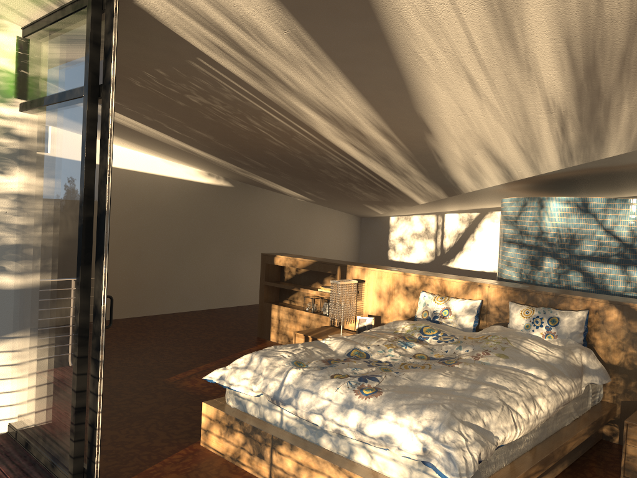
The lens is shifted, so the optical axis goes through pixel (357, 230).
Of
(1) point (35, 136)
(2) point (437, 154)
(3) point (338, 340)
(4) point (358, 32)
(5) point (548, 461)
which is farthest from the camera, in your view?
(2) point (437, 154)

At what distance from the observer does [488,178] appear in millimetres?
5407

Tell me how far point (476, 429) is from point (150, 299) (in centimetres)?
574

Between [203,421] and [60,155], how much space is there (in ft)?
5.74

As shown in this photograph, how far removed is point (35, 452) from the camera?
10.1ft

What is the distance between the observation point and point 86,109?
271 cm

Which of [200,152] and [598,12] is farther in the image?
[200,152]

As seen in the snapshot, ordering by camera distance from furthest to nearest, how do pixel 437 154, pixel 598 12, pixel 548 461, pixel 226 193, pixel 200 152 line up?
pixel 226 193 > pixel 200 152 > pixel 437 154 > pixel 548 461 > pixel 598 12

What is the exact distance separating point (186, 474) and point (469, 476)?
1.64 metres

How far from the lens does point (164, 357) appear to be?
529 cm

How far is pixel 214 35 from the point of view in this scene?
2.99m

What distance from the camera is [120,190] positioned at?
686 centimetres

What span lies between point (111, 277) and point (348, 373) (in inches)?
191

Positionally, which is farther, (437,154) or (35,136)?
(437,154)

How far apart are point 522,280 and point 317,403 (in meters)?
3.03

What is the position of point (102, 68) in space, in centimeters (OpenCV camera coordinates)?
(-127, -81, 274)

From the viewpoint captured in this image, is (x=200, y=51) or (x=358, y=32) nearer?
(x=358, y=32)

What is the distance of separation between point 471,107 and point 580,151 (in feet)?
3.62

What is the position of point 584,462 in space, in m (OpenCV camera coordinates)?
(1.42, 1.45, 3.44)

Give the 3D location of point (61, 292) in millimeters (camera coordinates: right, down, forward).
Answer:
(-1557, 327, 2895)

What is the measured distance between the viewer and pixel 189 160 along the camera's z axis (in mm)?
7036

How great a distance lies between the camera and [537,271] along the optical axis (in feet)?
16.6

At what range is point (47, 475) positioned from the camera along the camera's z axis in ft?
9.52
